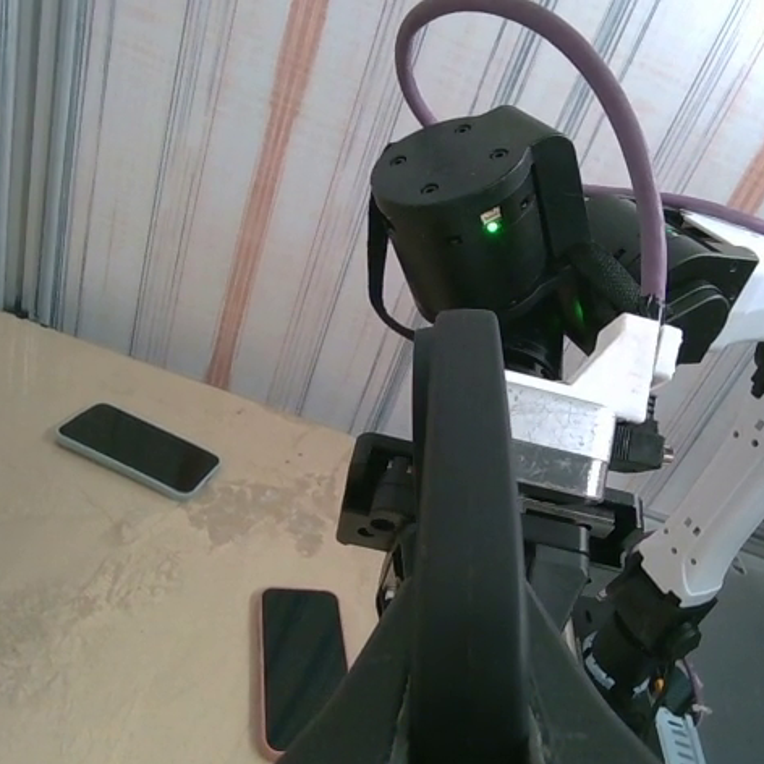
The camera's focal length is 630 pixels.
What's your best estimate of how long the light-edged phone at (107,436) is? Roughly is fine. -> 0.15 meters
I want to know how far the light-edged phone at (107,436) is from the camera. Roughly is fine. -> 0.64 meters
